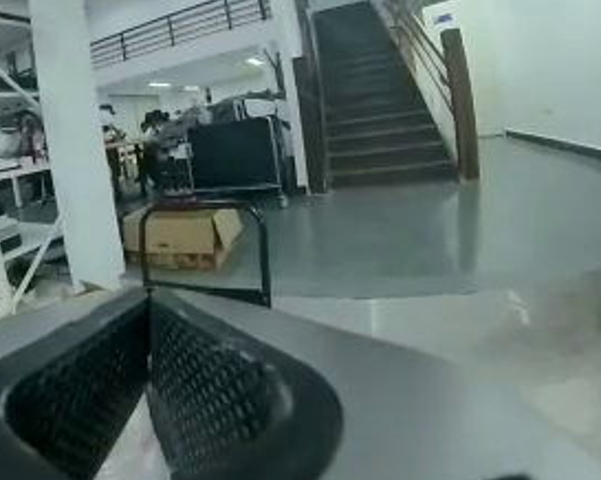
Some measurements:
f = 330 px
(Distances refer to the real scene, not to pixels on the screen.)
Question: If I drew a straight line from the spot at pixel (x=216, y=236) to the spot at pixel (x=67, y=113), how long would it be?
Answer: approximately 1.08 metres

Question: If I drew a straight line from the spot at pixel (x=51, y=234) to the spot at pixel (x=128, y=3), how long would it be?
Answer: approximately 8.10 metres

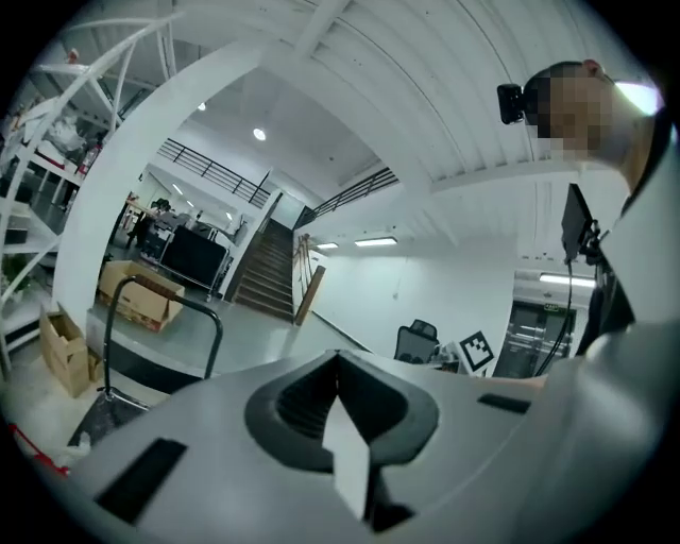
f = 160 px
Question: If I drew a straight line from the spot at pixel (x=473, y=275) to the spot at pixel (x=482, y=278), how long would it be?
Answer: approximately 0.16 metres

Question: If I drew a straight line from the spot at pixel (x=256, y=135) to the spot at pixel (x=374, y=271), how long would it be?
Answer: approximately 6.47 metres

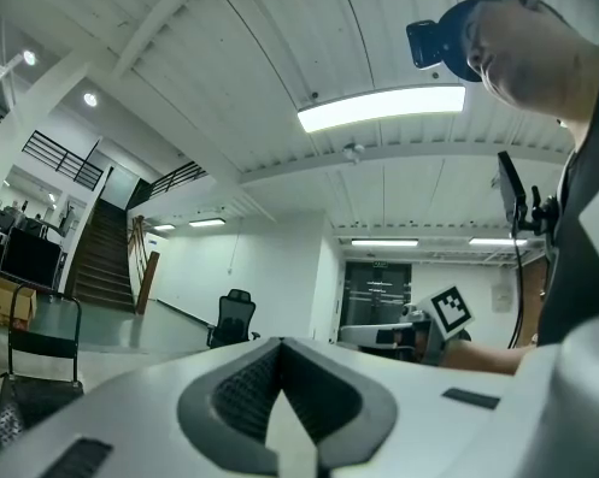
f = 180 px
Question: If I drew a straight line from the spot at pixel (x=266, y=264) to the spot at pixel (x=131, y=165), how long would it be?
Answer: approximately 7.86 metres

Question: If I drew a straight line from the spot at pixel (x=364, y=307) to the spot at pixel (x=259, y=314), how long would it be?
Answer: approximately 3.18 metres

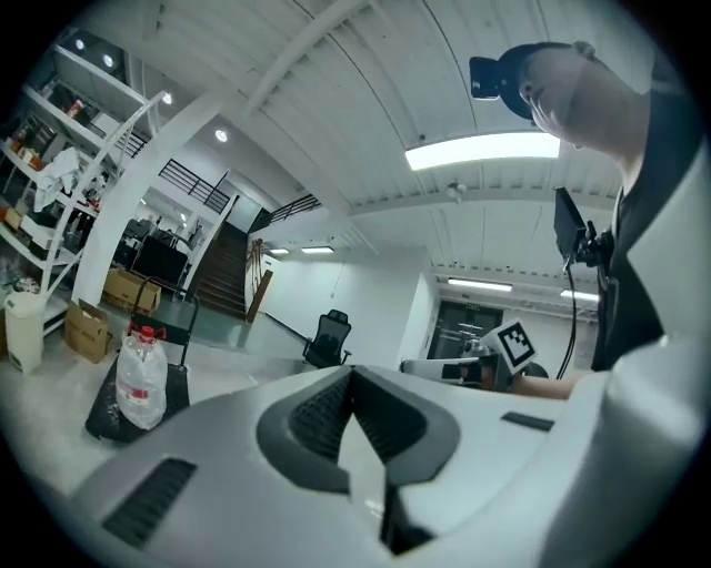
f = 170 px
Question: If I drew a straight line from the spot at pixel (x=444, y=315) to the spot at pixel (x=449, y=364), how long would it be?
Answer: approximately 5.39 metres

Question: If I drew a straight line from the spot at pixel (x=448, y=205) to the spot at pixel (x=433, y=172), how long would it be?
Answer: approximately 0.42 metres

